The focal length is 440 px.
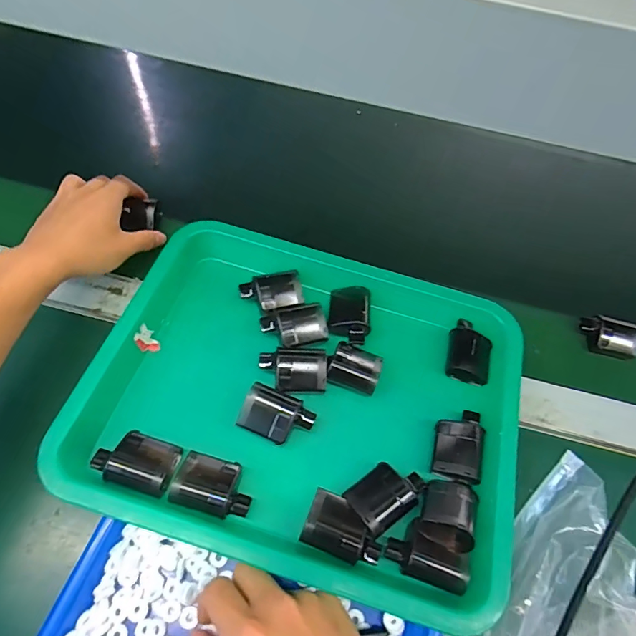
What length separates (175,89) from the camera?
145.6 cm

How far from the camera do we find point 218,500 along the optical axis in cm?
30.5

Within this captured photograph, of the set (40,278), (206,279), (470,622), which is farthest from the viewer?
(206,279)

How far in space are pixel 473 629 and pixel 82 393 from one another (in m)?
0.312

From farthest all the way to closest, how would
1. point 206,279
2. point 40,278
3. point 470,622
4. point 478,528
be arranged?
point 206,279, point 40,278, point 478,528, point 470,622

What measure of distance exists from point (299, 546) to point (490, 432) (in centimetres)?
16.9

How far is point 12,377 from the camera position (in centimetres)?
38.5

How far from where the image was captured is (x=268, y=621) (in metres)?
0.259

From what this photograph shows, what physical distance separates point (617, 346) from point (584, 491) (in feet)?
0.696

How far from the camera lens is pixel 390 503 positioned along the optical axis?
1.035 feet

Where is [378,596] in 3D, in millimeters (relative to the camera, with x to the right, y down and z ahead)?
(41, 188, 300)

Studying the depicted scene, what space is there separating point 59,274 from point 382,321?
0.928 feet

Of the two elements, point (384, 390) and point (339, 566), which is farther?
point (384, 390)

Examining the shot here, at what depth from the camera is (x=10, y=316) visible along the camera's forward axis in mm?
339

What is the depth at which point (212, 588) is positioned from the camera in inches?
11.33

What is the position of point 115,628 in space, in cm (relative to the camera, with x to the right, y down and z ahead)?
(-13.8, 21.2, 30.4)

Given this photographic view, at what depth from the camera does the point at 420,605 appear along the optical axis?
0.966ft

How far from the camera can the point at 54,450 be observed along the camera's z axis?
308mm

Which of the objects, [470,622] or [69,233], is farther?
[69,233]

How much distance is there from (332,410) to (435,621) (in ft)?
0.530

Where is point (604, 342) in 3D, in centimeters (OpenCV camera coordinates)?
(29.6, 2.6, 46.0)

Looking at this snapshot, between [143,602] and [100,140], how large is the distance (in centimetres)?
136.4
